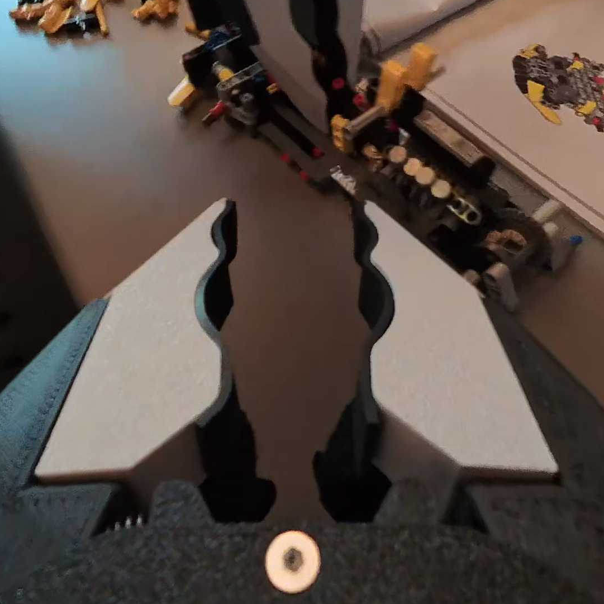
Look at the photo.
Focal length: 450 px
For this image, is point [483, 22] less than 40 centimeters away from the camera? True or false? true
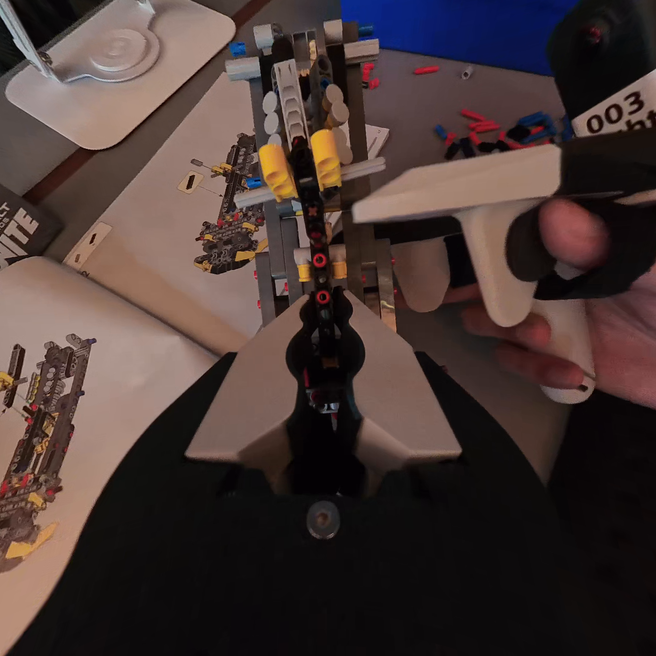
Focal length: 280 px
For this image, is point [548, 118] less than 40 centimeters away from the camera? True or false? true
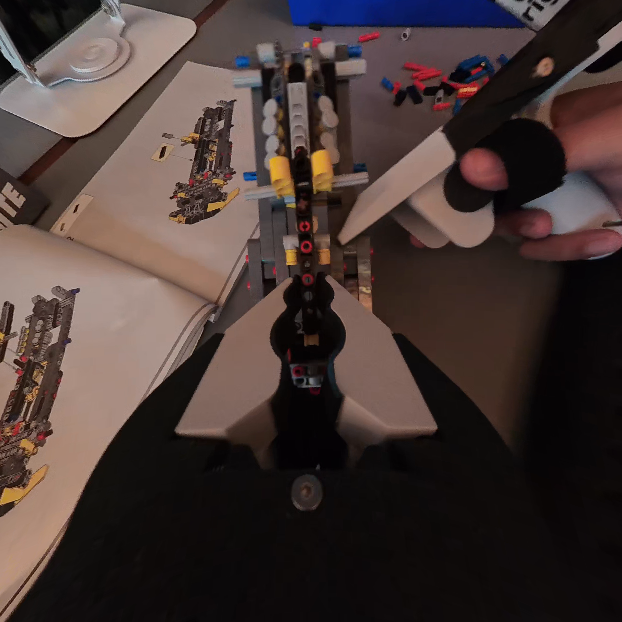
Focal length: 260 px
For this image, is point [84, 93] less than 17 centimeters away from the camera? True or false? false
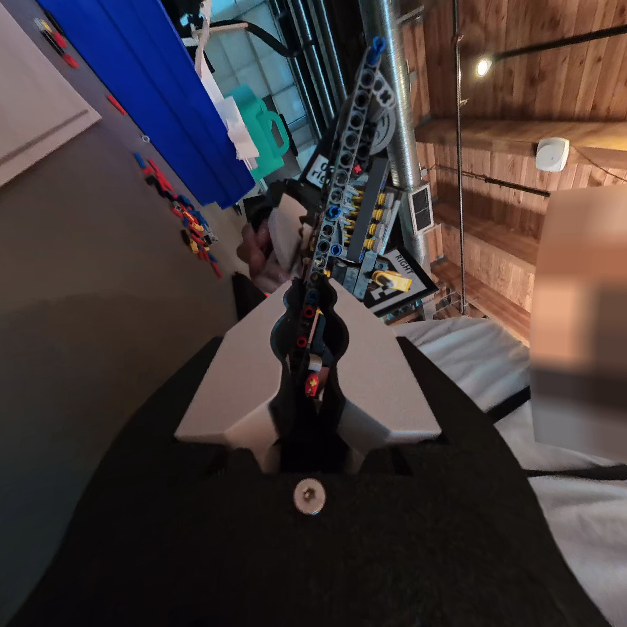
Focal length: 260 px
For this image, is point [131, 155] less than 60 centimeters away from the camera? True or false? true
